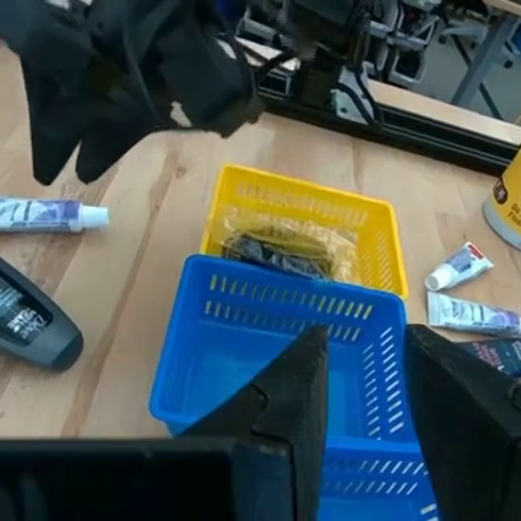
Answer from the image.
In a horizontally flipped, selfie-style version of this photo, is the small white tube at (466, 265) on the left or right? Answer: left
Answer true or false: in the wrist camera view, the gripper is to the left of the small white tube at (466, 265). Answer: true
